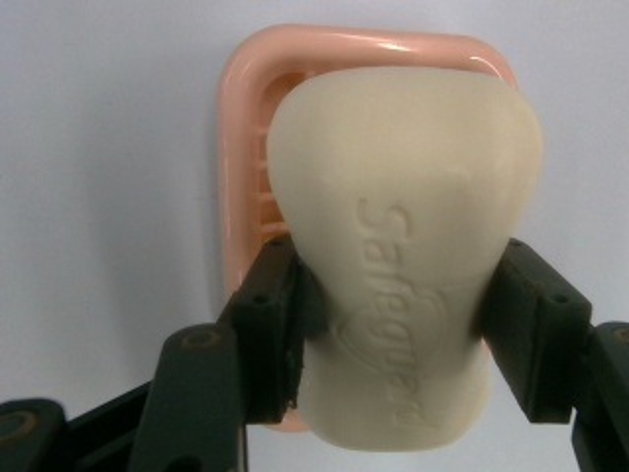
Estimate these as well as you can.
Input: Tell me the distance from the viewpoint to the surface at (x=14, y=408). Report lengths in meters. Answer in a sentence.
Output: In camera coordinates, the surface at (x=14, y=408) has a depth of 0.060 m.
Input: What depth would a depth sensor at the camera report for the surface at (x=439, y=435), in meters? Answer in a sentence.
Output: In this image, the depth of the surface at (x=439, y=435) is roughly 0.095 m.
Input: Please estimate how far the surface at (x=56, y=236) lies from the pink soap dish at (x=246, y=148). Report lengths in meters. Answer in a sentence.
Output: A string stretched from the surface at (x=56, y=236) to the pink soap dish at (x=246, y=148) would measure 0.079 m.
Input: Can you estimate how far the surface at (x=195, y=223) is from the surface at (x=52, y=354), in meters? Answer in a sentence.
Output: The segment joining the surface at (x=52, y=354) and the surface at (x=195, y=223) has a length of 0.073 m.
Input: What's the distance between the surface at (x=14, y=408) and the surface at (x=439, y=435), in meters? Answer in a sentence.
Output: In the real scene, the surface at (x=14, y=408) and the surface at (x=439, y=435) are separated by 0.080 m, point to point.
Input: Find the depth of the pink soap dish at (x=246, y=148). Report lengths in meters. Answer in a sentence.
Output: The camera sees the pink soap dish at (x=246, y=148) at a depth of 0.123 m.
